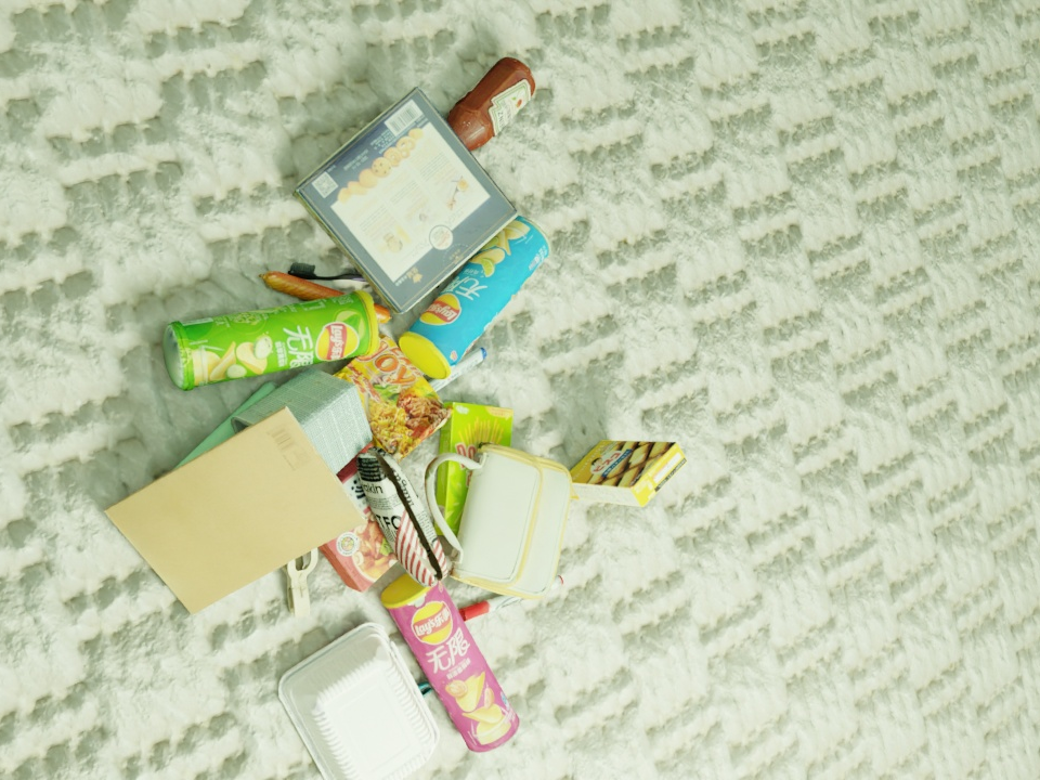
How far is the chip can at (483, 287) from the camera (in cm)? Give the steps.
Edge pixels: (539, 228), (416, 366)
Real span parallel to the image plane ≈ 21.5 cm
Apparent span = √((539 − 416)² + (366 − 228)²) = 185 px
Focal length ≈ 990 px
Distance from the camera = focal length × real span / apparent span = 990 × 21.5 / 185 = 115.1 cm
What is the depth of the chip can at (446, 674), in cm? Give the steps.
Edge pixels: (406, 584), (500, 745)
Real span parallel to the image plane ≈ 21.2 cm
Apparent span = √((500 − 406)² + (745 − 584)²) = 186 px
Distance from the camera = focal length × real span / apparent span = 990 × 21.2 / 186 = 112.8 cm
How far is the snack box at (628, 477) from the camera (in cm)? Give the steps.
Edge pixels: (570, 469), (676, 471)
Real span parallel to the image plane ≈ 12.7 cm
Apparent span = √((676 − 570)² + (471 − 469)²) = 106 px
Distance from the camera = focal length × real span / apparent span = 990 × 12.7 / 106 = 118.6 cm
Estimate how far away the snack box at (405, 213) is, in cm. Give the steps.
Edge pixels: (352, 138), (460, 268)
Real span parallel to the image plane ≈ 18.7 cm
Apparent span = √((460 − 352)² + (268 − 138)²) = 169 px
Distance from the camera = focal length × real span / apparent span = 990 × 18.7 / 169 = 109.5 cm
